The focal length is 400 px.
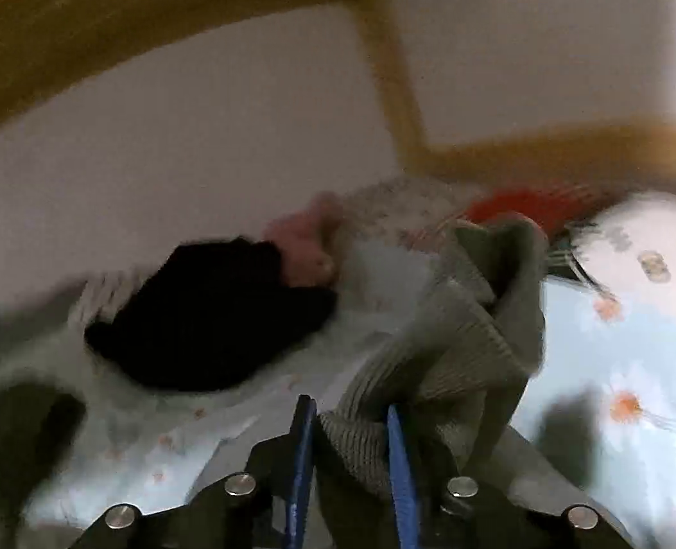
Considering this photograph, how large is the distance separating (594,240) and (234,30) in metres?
1.216

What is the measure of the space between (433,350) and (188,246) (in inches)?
27.35

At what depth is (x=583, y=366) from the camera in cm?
23.5

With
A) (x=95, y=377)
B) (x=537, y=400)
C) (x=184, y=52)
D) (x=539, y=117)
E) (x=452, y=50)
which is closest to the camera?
(x=537, y=400)

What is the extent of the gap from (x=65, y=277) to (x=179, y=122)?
2.038 feet

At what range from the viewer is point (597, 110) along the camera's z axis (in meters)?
0.531

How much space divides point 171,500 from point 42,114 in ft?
4.255

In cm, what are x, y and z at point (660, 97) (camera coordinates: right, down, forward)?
(45.9, -27.8, 39.2)

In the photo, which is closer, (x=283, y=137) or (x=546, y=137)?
(x=546, y=137)

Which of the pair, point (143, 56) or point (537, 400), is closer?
point (537, 400)

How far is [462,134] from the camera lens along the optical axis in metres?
0.984

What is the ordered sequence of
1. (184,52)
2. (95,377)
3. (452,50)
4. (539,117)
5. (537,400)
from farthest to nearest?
1. (184,52)
2. (452,50)
3. (539,117)
4. (95,377)
5. (537,400)

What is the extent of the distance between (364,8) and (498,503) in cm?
142.6

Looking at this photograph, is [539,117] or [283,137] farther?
[283,137]

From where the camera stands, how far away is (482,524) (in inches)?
2.42

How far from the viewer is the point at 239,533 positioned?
64 millimetres

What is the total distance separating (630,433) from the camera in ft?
0.580

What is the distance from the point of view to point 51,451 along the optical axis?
423 millimetres

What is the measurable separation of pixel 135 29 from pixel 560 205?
122.6 cm

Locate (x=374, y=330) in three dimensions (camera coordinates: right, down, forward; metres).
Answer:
(0.051, 0.078, 0.552)

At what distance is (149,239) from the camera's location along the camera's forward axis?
115.5cm

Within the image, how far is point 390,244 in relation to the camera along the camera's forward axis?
0.706m

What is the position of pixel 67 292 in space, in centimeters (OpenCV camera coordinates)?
(-77.7, 2.9, 95.3)
